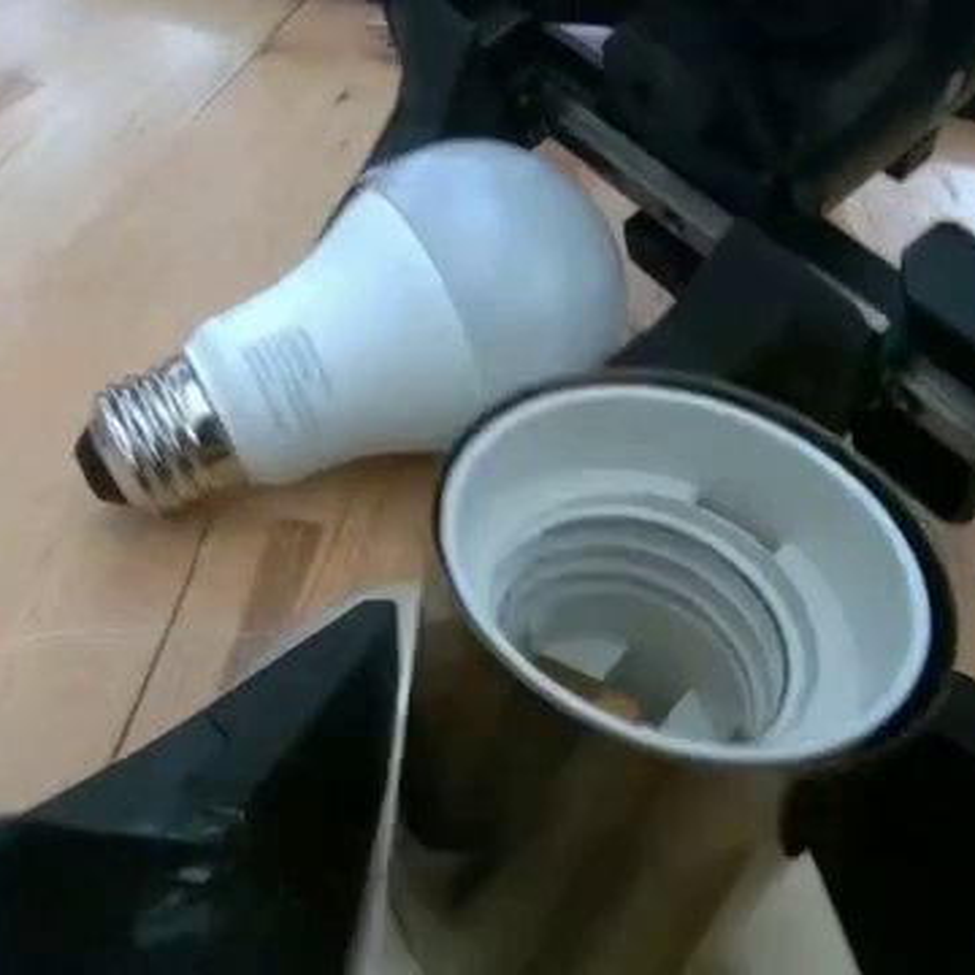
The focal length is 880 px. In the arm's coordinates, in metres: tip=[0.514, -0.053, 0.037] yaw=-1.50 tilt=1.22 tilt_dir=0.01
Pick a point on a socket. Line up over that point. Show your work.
Socket: pixel (673, 610)
Spot straight below the gripper: (583, 648)
Gap right in the picture: about 0.005 m
Gap up in the picture: about -0.007 m, after correcting for the viewing angle (in raw pixels, the point is above the landing spot)
Picture right, in the arm's axes = (cos(yaw), sin(yaw)) = (cos(-1.50), sin(-1.50)) = (0.071, -0.997)
Picture up, in the arm's axes = (-sin(yaw), cos(yaw)) = (0.997, 0.071)
Move = gap right * picture right + gap up * picture up = 0.005 * (0.071, -0.997) + (-0.007) * (0.997, 0.071) = (-0.007, -0.005) m
Target = tip + move = (0.514, -0.053) + (-0.007, -0.005) = (0.507, -0.058) m
Length of the move = sqrt((-0.007)^2 + (-0.005)^2) = 0.009 m
Already lined up (within 0.02 m)? 0.009 < 0.02, so yes
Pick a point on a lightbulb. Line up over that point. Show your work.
Lightbulb: pixel (402, 299)
Spot straight below the gripper: (583, 648)
Gap right in the picture: about -0.029 m
Gap up in the picture: about 0.070 m
Picture right, in the arm's axes = (cos(yaw), sin(yaw)) = (cos(-1.50), sin(-1.50)) = (0.071, -0.997)
Picture up, in the arm's axes = (-sin(yaw), cos(yaw)) = (0.997, 0.071)
Move = gap right * picture right + gap up * picture up = -0.029 * (0.071, -0.997) + 0.070 * (0.997, 0.071) = (0.068, 0.034) m
Target = tip + move = (0.514, -0.053) + (0.068, 0.034) = (0.582, -0.019) m
Length of the move = sqrt(0.068^2 + 0.034^2) = 0.076 m
Already lined up (within 0.02 m)? 0.076 >= 0.02, so no
